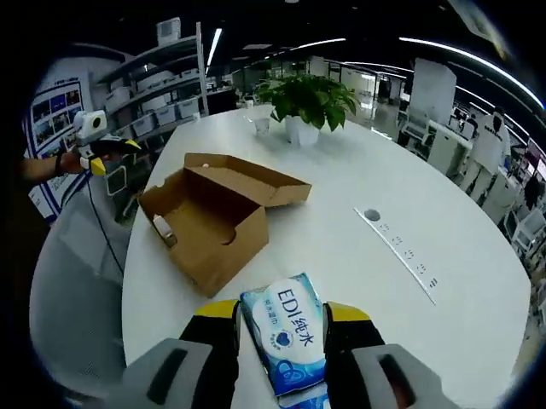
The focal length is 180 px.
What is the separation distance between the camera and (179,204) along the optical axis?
436 mm

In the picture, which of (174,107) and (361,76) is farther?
(361,76)

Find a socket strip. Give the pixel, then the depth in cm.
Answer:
(401,243), 32.5 cm

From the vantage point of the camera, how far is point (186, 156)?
0.405 metres

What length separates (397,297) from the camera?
0.244 meters

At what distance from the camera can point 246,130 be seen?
868 millimetres

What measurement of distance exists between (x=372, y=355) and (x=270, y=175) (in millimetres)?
436

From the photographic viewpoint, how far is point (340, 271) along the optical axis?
293 mm

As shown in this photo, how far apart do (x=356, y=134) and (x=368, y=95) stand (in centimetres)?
534.2

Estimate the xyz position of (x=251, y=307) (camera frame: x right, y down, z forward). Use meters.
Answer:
(-0.037, 0.106, 0.199)

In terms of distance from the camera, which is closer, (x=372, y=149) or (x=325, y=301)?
(x=325, y=301)

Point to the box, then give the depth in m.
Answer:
(213,213), 0.403 m

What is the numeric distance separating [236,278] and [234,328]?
0.742ft

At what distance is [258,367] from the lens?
185 mm

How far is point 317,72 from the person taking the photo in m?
4.563

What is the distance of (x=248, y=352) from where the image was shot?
0.660 ft

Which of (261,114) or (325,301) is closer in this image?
(325,301)

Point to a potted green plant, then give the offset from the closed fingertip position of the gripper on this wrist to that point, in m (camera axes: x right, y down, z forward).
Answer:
[307,102], offset (0.076, -0.460, 0.394)

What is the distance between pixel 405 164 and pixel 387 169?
16.1 cm

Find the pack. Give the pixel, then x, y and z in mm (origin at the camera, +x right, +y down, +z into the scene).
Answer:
[286, 336], at (4, 125, 164)

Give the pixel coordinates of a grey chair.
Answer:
[72, 281]

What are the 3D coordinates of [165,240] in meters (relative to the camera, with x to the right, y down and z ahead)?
(-0.251, 0.044, 0.327)
